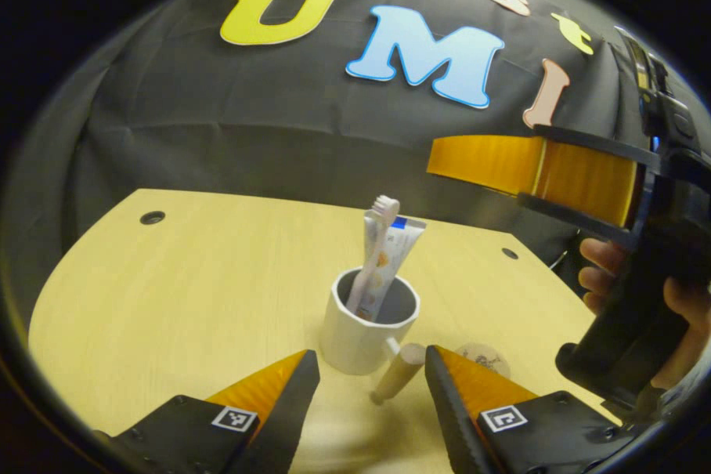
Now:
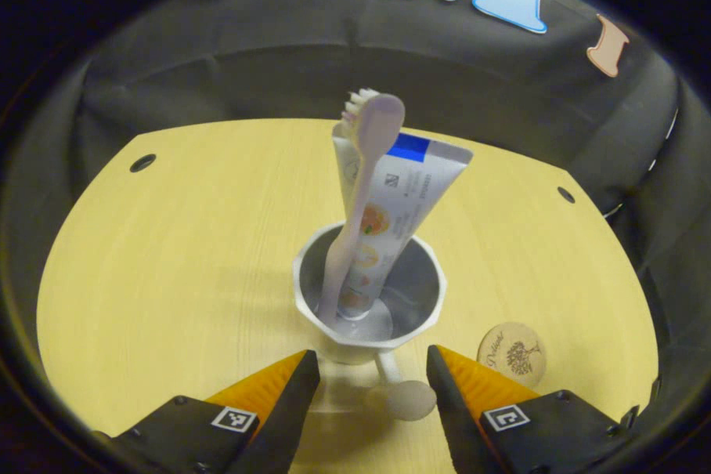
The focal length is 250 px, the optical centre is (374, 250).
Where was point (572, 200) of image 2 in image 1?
[516, 256]
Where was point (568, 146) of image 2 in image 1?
[510, 213]
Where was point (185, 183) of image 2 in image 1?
[202, 241]
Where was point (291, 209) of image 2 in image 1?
[296, 270]
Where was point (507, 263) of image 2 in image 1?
[461, 306]
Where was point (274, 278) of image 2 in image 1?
[291, 317]
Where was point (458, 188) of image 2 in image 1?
[419, 252]
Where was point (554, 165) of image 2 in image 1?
[498, 230]
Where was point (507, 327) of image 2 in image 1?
[470, 346]
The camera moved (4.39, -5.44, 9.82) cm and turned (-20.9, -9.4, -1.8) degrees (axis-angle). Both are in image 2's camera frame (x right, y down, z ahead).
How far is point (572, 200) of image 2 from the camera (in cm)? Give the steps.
In image 1: (516, 256)
Lens distortion: too large to triangulate
Depth: about 48.5 cm
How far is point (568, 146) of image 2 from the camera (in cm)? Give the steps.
In image 1: (510, 213)
Lens distortion: too large to triangulate
Depth: about 48.3 cm
